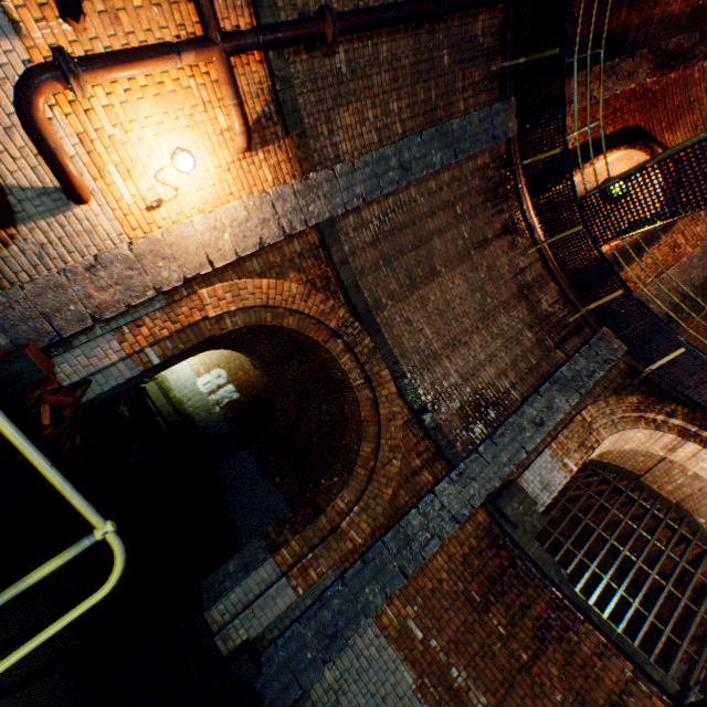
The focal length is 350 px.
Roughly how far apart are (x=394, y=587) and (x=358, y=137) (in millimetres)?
6985

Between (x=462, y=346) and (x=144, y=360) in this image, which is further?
(x=462, y=346)

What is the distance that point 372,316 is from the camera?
6277 millimetres

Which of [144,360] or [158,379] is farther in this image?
[158,379]

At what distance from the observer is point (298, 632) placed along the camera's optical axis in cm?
481

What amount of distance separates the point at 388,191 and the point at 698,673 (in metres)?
11.4

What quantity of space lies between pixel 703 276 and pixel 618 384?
388 cm

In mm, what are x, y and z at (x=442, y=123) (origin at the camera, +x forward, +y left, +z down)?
(6574, -1654, -4284)

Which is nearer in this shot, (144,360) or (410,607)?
(144,360)

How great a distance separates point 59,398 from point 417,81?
279 inches

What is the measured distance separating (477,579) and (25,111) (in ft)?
26.1

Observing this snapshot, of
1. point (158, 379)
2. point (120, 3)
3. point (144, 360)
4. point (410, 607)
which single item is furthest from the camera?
point (158, 379)

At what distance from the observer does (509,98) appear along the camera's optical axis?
23.7 feet

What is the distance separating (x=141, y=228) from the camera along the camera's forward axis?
4406 millimetres

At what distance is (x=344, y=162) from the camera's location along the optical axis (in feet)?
18.0

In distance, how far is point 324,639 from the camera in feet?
15.9

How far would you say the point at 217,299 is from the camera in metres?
4.96

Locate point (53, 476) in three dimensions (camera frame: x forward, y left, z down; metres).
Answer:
(1.55, 1.32, 0.54)

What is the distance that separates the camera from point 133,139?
4062 mm

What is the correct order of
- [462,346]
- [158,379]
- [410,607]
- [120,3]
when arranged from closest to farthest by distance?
[120,3] → [410,607] → [462,346] → [158,379]

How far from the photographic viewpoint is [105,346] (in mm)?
4391

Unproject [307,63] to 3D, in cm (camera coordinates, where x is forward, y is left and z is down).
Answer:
(484, 63, -397)

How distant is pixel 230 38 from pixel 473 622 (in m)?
8.25
